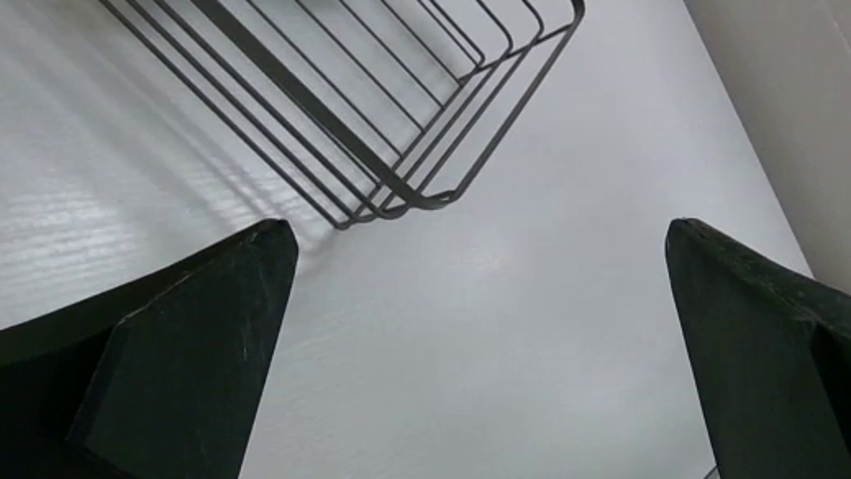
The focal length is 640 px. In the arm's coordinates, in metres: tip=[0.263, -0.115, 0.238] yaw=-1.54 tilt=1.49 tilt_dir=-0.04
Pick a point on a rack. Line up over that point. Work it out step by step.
Rack: at (376, 77)
Going straight down, the gripper lands at: (188, 404)
Gap right in the image ≈ 0.071 m
Gap up in the image ≈ 0.232 m
Image right, in the arm's axes = (cos(yaw), sin(yaw)) = (cos(-1.54), sin(-1.54)) = (0.031, -1.000)
Image up, in the arm's axes = (-sin(yaw), cos(yaw)) = (1.000, 0.031)
Move = gap right × image right + gap up × image up = 0.071 × (0.031, -1.000) + 0.232 × (1.000, 0.031) = (0.234, -0.064) m
Goal = tip + move = (0.263, -0.115) + (0.234, -0.064) = (0.497, -0.179) m
Length of the move = √(0.234² + (-0.064)²) = 0.243 m
Lined up to begin with (within 0.02 m)? 0.243 ≥ 0.02, so no
